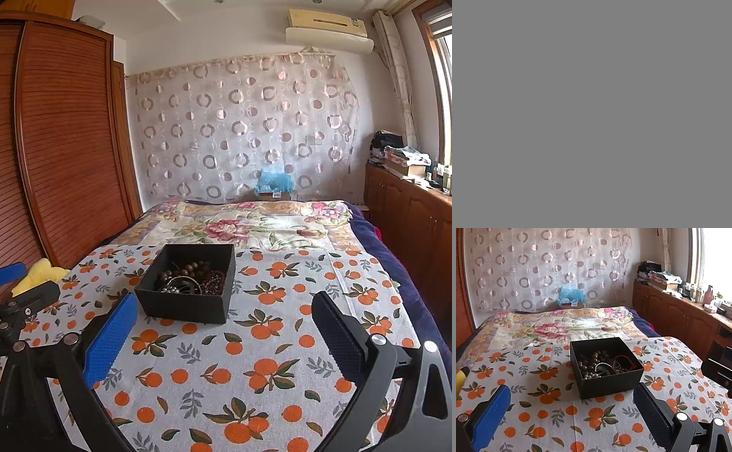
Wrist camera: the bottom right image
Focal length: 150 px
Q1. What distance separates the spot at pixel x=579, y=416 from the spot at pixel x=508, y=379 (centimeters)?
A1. 18.1 centimeters

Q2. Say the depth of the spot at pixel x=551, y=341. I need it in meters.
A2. 0.988 meters.

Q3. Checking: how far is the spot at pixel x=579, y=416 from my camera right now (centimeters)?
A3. The camera is 25.0 centimeters from the spot at pixel x=579, y=416.

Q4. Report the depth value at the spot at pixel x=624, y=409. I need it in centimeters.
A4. Looks like 26.7 centimeters.

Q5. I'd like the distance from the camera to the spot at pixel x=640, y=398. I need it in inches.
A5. 4.0 inches or so.

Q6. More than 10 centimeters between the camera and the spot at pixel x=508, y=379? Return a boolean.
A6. True

